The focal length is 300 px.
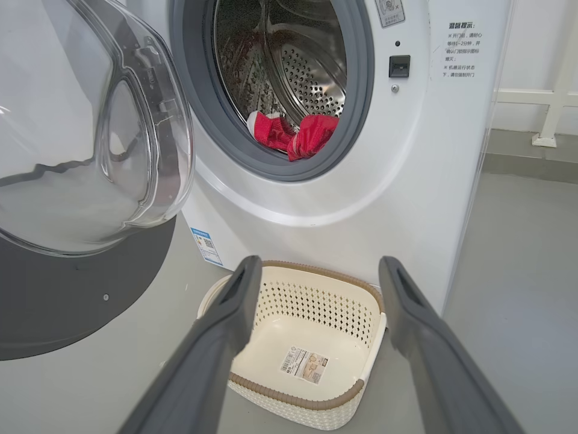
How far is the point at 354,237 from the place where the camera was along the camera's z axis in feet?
1.507

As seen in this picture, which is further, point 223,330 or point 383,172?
point 383,172

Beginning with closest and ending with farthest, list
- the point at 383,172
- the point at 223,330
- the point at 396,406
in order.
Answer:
the point at 223,330 → the point at 383,172 → the point at 396,406

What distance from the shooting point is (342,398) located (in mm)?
340

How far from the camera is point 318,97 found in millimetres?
781

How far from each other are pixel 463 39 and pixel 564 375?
549 mm

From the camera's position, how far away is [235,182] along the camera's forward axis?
57.9 cm

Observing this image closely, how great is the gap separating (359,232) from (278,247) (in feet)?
0.630

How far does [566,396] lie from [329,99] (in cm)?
76.7

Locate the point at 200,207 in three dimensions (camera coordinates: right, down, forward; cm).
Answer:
(-19.2, -2.0, 66.0)

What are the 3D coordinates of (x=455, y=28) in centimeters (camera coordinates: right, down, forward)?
(15.0, -17.0, 26.5)

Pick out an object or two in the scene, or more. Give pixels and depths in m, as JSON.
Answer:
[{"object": "basket", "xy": [316, 301], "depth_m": 0.573}]

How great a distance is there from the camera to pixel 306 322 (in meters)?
0.602

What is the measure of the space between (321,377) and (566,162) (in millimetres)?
1009

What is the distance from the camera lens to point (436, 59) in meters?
0.285

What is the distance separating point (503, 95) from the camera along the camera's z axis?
985mm

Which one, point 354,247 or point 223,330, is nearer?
point 223,330

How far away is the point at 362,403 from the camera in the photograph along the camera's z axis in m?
0.459
